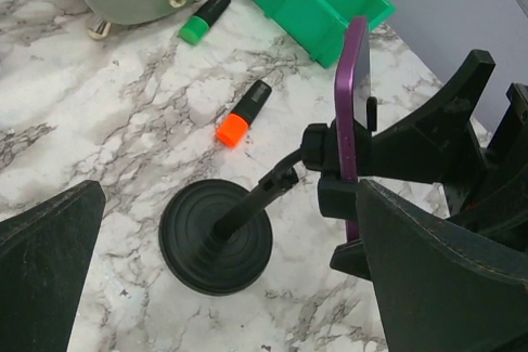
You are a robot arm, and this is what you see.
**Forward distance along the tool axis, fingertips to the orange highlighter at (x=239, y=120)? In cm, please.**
Looks like 23.7cm.

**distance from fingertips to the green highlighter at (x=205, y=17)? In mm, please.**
roughly 422mm

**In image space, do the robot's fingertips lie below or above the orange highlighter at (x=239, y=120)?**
In the image, the robot's fingertips are below the orange highlighter at (x=239, y=120).

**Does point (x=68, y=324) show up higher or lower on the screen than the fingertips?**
Point (x=68, y=324) is lower in the camera image.

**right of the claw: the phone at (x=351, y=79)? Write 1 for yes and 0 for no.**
1

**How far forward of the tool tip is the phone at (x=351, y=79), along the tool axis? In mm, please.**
55mm or so.

